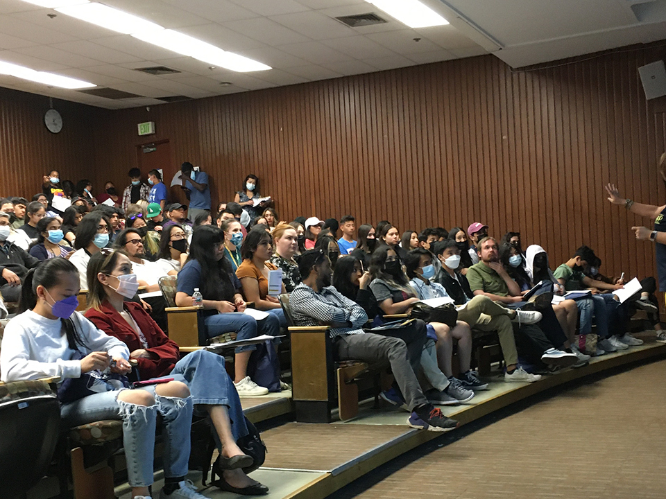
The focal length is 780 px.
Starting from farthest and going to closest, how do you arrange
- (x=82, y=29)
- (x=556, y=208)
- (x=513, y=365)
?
(x=556, y=208), (x=82, y=29), (x=513, y=365)

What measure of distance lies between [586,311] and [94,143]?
27.6 ft

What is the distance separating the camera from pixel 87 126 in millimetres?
11953

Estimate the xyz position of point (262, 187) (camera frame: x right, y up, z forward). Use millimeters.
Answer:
(-990, 876, 11088)

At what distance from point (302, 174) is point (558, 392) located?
19.7 feet

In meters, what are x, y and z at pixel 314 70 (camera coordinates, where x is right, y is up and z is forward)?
(-0.23, 2.28, 9.95)

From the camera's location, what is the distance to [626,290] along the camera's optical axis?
22.0ft

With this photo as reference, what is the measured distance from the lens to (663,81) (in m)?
8.35

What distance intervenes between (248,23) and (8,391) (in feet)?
19.5

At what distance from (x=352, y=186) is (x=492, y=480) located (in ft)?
23.9

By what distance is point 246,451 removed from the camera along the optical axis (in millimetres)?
3137

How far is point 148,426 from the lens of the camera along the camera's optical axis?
276 centimetres

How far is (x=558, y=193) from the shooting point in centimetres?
924

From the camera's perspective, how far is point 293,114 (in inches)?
424

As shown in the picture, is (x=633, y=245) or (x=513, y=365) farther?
(x=633, y=245)

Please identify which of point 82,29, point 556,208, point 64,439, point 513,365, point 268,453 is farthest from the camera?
point 556,208

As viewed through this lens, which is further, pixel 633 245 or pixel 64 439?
pixel 633 245

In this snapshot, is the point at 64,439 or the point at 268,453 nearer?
the point at 64,439

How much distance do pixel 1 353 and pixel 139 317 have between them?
0.74 meters

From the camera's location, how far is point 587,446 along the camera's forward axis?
155 inches

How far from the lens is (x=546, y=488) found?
3.31 meters

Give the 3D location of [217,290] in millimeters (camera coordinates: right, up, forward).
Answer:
(-702, -252, 4800)

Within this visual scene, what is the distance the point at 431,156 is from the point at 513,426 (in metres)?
5.85
